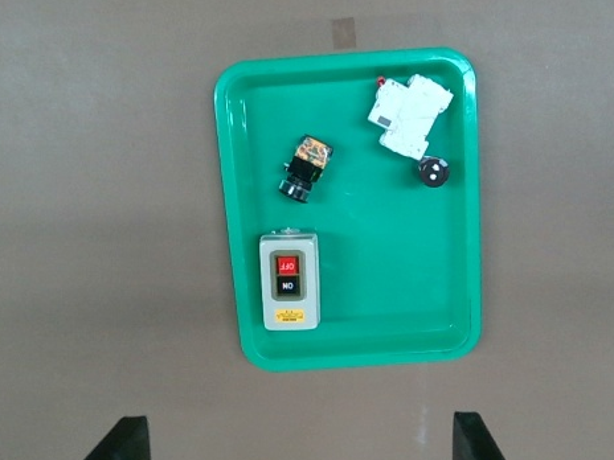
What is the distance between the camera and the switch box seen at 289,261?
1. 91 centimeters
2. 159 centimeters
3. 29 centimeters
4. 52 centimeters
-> 4. 52 centimeters
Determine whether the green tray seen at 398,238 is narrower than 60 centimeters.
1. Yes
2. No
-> 1. Yes
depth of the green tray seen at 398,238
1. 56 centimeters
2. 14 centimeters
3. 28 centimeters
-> 1. 56 centimeters
